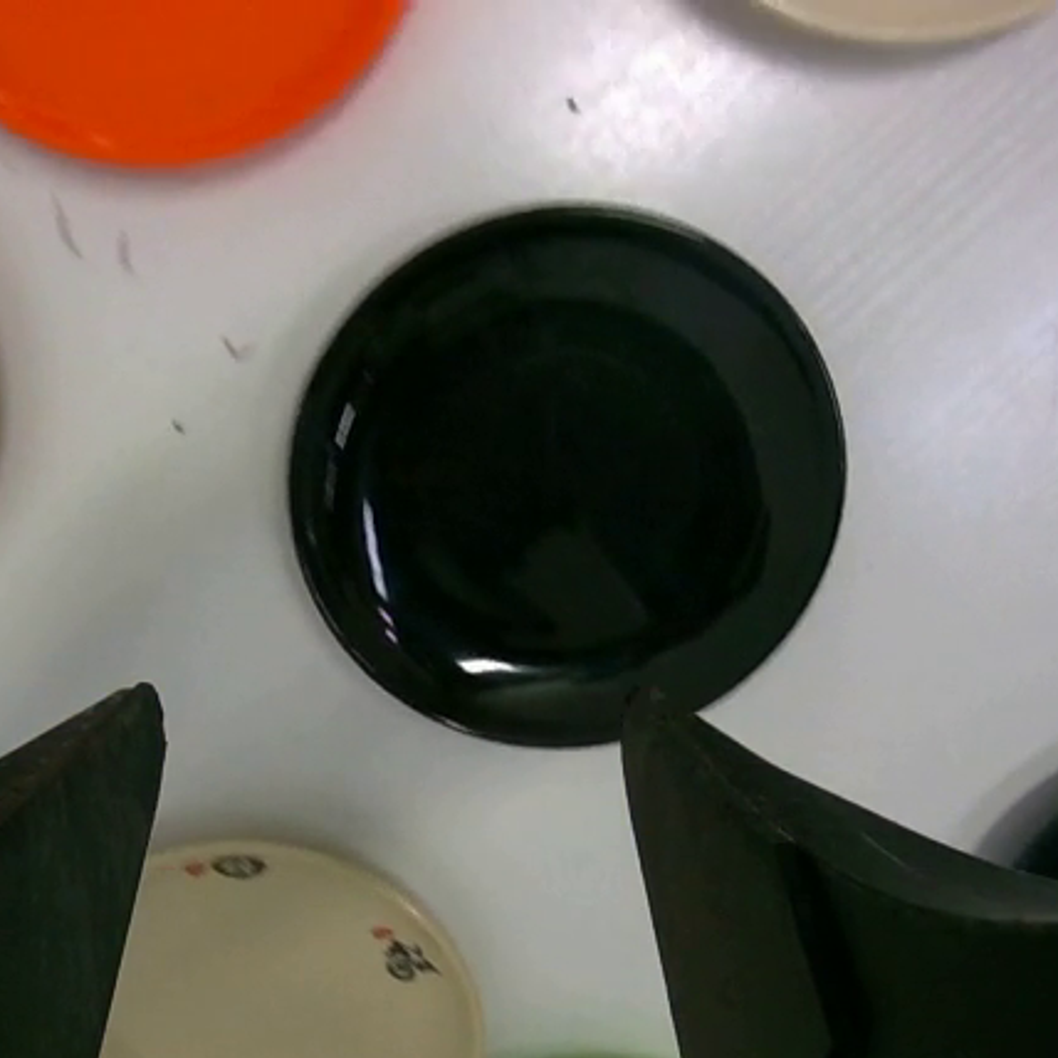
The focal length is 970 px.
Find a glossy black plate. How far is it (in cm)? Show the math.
Pixel: (567, 451)
Opposite edges: (304, 573), (827, 376)
Apparent size = sqrt((827 - 304)^2 + (573 - 376)^2) = 559 px
Physical size ≈ 14.9 cm
Distance = focal length * physical size / apparent size = 970 * 14.9 / 559 = 25.9 cm
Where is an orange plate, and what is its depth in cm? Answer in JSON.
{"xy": [107, 80], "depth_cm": 24.5}
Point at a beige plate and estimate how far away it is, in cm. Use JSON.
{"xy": [292, 1044], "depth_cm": 35.0}
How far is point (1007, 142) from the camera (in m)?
0.24
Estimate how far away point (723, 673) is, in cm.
27.8
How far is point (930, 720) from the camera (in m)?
0.30
